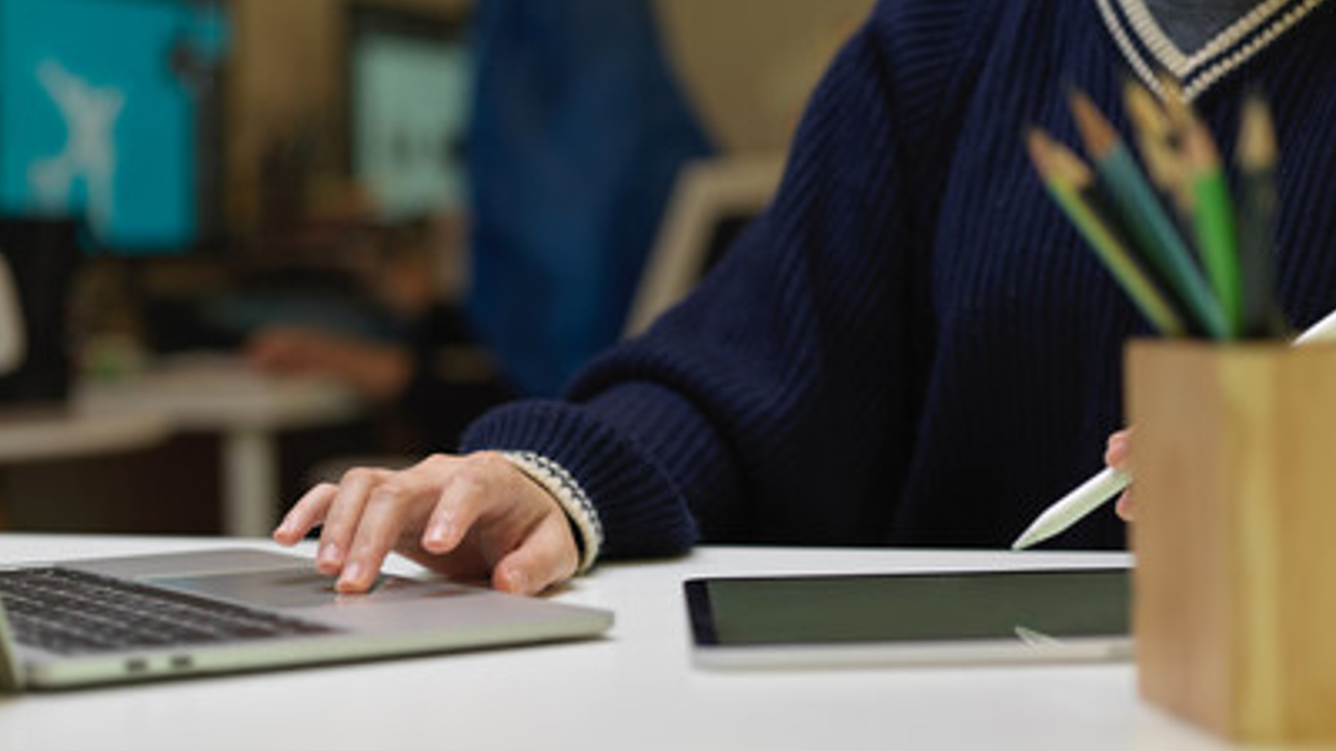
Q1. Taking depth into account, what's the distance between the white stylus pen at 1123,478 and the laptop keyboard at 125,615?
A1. 403 millimetres

